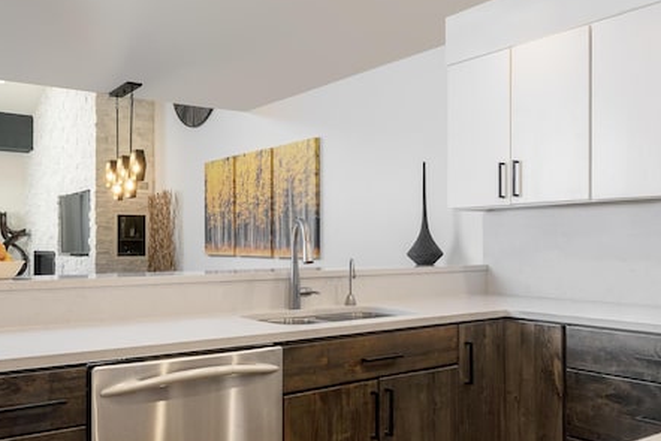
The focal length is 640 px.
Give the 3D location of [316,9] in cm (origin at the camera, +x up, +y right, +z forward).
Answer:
(109, -7, 334)

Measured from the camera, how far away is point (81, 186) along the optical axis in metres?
7.73

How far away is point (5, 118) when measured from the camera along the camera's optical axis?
9.55 metres

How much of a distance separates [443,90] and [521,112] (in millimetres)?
944

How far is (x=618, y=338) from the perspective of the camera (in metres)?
2.18

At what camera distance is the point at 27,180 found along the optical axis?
1018 cm

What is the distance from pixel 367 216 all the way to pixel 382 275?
4.33 ft

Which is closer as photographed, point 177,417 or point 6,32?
point 177,417

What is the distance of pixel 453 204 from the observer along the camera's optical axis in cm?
315

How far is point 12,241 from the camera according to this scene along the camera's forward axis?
32.5 feet

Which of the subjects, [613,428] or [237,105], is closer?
[613,428]

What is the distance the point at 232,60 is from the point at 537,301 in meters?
2.48

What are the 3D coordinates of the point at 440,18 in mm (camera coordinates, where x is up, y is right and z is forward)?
(1068, 583, 3428)

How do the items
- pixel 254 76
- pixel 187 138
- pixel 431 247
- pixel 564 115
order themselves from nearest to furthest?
pixel 564 115
pixel 431 247
pixel 254 76
pixel 187 138

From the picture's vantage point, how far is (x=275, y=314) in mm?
2601

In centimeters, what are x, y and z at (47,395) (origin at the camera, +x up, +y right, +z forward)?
(-44, -71, 158)

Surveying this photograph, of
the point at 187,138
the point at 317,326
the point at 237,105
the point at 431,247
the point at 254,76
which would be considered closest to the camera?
the point at 317,326

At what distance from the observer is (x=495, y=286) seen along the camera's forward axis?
133 inches

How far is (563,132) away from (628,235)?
21.4 inches

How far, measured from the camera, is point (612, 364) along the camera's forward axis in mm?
2188

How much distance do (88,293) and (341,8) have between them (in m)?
1.94

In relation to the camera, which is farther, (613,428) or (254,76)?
(254,76)

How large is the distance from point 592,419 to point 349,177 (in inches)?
103
